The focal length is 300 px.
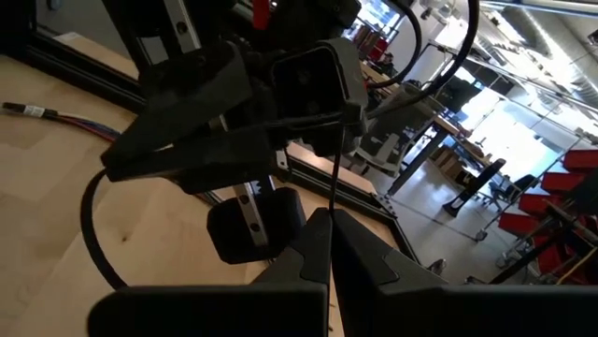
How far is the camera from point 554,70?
416.0cm

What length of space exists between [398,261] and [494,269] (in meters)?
4.07

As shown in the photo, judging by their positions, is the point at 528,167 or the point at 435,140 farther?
the point at 528,167

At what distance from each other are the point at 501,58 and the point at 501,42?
0.23 m

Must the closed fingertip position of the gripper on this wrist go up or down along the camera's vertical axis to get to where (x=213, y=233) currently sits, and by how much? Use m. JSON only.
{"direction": "down", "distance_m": 0.025}

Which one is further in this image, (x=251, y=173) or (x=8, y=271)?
(x=8, y=271)

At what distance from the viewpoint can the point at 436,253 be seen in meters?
2.82

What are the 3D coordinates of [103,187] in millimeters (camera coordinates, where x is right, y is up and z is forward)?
(-223, -21, 336)

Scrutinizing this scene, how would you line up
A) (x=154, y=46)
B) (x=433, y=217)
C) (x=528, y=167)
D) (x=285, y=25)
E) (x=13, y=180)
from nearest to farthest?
(x=154, y=46) < (x=285, y=25) < (x=13, y=180) < (x=433, y=217) < (x=528, y=167)

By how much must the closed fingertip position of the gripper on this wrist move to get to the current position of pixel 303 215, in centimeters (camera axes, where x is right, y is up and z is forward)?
(-1.0, -1.3, 9.4)

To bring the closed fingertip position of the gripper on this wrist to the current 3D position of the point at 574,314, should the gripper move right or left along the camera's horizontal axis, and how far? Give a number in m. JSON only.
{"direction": "right", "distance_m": 0.021}

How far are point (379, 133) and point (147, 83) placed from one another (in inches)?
87.50

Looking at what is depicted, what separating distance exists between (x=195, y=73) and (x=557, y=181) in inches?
152.13

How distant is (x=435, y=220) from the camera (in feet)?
11.61

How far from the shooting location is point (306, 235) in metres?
0.08

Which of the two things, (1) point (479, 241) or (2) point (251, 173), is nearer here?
(2) point (251, 173)

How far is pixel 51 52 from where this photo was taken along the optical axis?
438mm

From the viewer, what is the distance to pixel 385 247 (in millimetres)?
73

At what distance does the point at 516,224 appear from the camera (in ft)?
10.62

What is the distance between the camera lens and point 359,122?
18.4 centimetres

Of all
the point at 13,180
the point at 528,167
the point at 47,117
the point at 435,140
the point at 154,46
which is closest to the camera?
the point at 154,46

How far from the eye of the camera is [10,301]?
217mm

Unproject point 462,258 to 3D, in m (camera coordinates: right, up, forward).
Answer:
(1.628, -0.910, 3.046)

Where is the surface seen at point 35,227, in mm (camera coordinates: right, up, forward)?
(-236, -52, 264)

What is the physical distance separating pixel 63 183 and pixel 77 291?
127mm

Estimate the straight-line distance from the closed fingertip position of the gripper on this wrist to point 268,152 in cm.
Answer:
7.3

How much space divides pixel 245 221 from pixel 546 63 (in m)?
5.50
